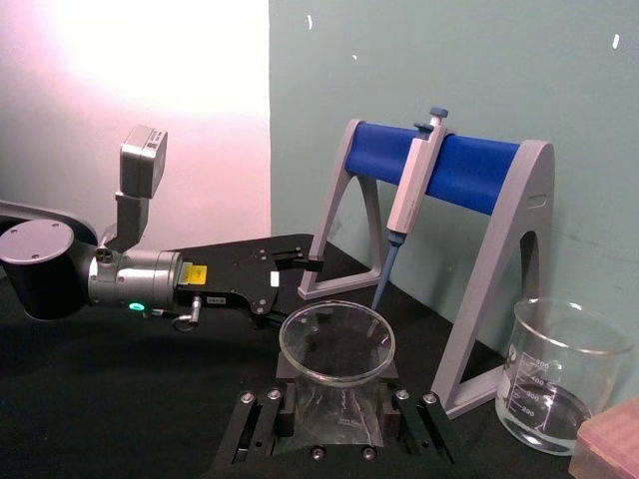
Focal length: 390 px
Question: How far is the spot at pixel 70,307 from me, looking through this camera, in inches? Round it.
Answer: 14 in from the camera.

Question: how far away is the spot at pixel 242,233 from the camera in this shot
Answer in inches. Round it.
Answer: About 45 in from the camera.

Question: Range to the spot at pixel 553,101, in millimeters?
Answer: About 404 mm.

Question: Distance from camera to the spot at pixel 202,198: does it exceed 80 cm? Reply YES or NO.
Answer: YES

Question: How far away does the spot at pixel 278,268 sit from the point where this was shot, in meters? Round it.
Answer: 0.43 m, roughly.

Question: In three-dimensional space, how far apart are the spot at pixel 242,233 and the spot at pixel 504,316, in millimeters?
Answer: Best guess: 804 mm.

